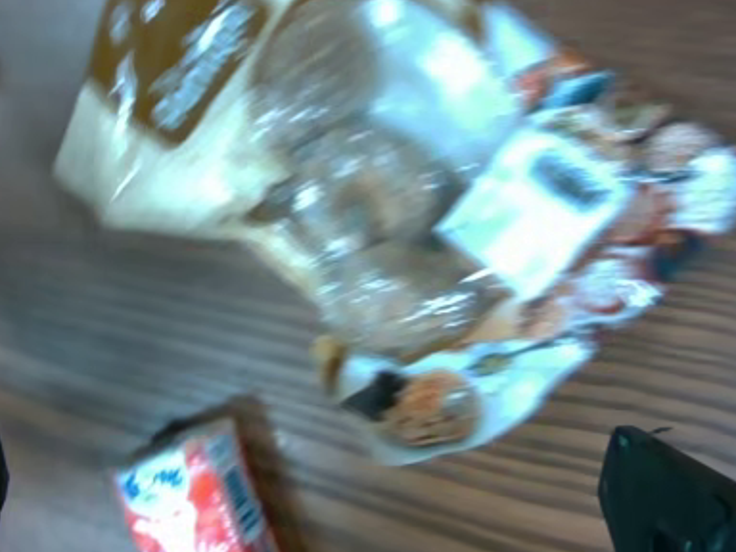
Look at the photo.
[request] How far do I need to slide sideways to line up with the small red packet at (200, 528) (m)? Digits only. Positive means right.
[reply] -0.041
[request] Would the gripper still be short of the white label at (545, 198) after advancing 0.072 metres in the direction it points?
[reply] yes
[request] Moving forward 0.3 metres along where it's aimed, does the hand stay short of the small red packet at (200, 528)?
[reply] no
